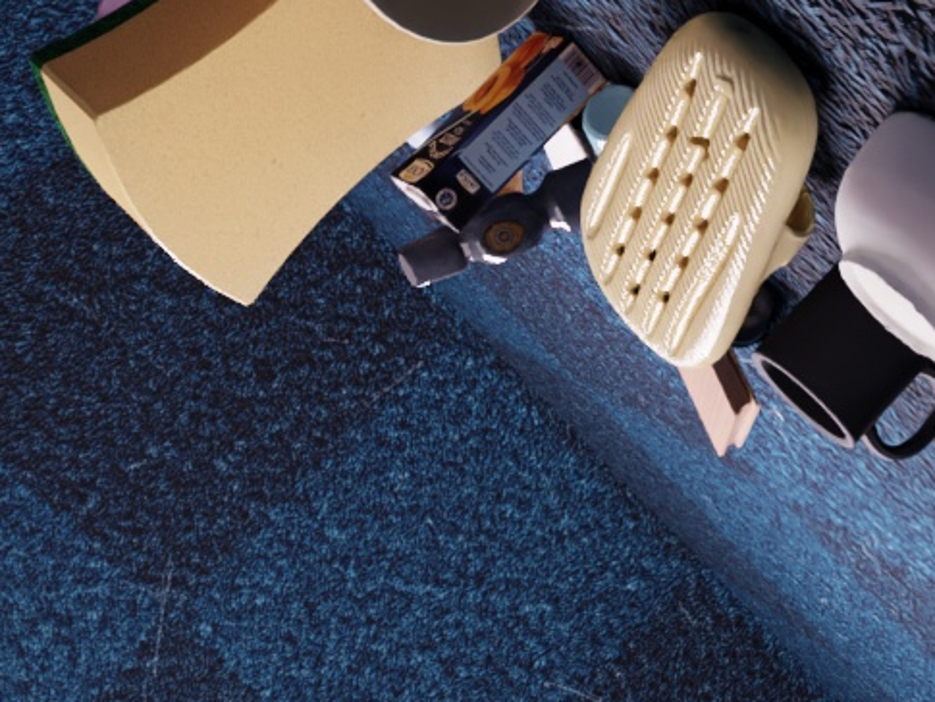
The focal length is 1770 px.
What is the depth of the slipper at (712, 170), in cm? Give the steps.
Edge pixels: (795, 64), (618, 316)
True span across the line of sight ≈ 15.3 cm
Span in pixels = √((795 − 618)² + (316 − 64)²) = 308 px
Depth = focal length × true span / span in pixels = 1770 × 15.3 / 308 = 87.9 cm
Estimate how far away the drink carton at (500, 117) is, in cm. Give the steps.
Edge pixels: (416, 206), (580, 47)
True span across the line of sight ≈ 13.7 cm
Span in pixels = √((580 − 416)² + (206 − 47)²) = 228 px
Depth = focal length × true span / span in pixels = 1770 × 13.7 / 228 = 106.4 cm
